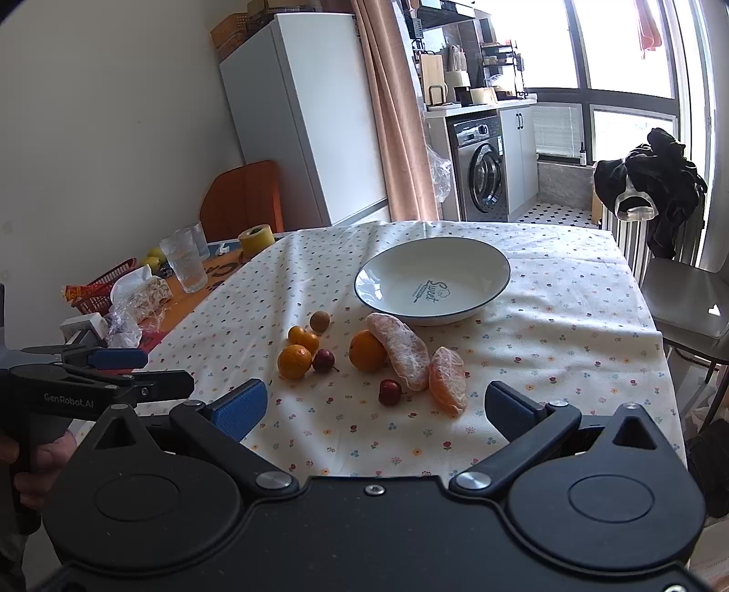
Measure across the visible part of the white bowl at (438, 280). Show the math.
Actual span ≈ 19.9 cm
Edges: (356, 294), (509, 269)
Apparent span = √((509 − 356)² + (294 − 269)²) = 155 px
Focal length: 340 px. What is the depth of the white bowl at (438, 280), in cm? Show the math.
Distance from the camera = focal length × actual span ÷ apparent span = 340 × 19.9 ÷ 155 = 43.7 cm
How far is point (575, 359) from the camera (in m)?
0.302
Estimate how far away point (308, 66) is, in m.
0.984
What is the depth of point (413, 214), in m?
1.470
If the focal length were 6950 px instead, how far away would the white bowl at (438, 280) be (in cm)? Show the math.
Distance from the camera = focal length × actual span ÷ apparent span = 6950 × 19.9 ÷ 155 = 892.3 cm
